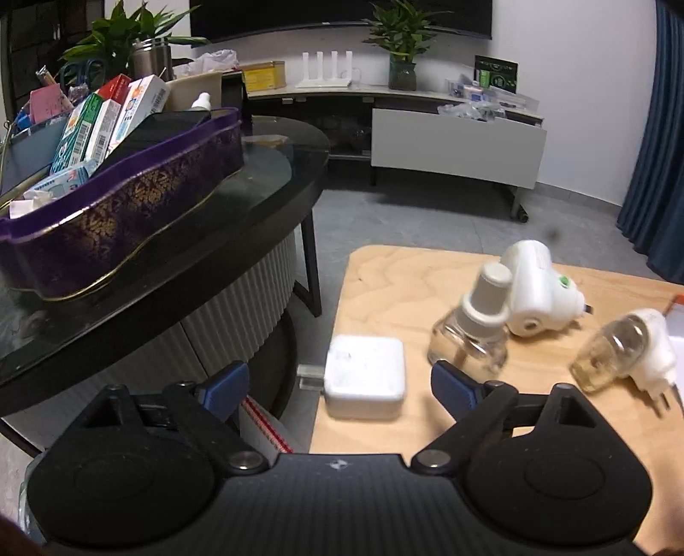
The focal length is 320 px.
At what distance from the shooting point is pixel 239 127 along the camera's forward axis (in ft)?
0.87

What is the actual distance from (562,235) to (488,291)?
1285 millimetres

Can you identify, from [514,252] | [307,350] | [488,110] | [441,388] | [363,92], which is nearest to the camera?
[441,388]

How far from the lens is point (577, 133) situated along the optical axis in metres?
1.09

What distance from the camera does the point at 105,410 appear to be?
73 mm

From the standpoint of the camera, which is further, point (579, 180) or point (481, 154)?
point (579, 180)

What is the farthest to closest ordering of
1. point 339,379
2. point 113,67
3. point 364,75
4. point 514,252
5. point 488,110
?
1. point 364,75
2. point 488,110
3. point 113,67
4. point 514,252
5. point 339,379

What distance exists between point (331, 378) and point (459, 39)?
150.2 centimetres

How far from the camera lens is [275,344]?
24.76 inches

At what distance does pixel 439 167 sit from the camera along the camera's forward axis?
99.1 cm

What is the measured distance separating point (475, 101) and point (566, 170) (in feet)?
2.43

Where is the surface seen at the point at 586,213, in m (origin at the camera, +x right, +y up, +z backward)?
(1.273, 0.415, -1.267)

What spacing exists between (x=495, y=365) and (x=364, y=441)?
0.08 metres

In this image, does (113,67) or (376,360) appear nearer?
(376,360)

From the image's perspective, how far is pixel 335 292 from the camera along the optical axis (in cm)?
82.6

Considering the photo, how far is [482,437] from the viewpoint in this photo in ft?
0.22

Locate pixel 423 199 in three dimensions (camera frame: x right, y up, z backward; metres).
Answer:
(0.329, 0.382, -1.235)

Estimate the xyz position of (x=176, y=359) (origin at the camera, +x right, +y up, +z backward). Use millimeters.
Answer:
(-157, -63, -269)

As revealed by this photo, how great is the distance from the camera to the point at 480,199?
1.26m

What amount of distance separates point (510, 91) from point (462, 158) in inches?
20.25

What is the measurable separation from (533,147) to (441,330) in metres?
1.04

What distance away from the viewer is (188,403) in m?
0.08

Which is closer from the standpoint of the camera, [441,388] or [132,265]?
[441,388]
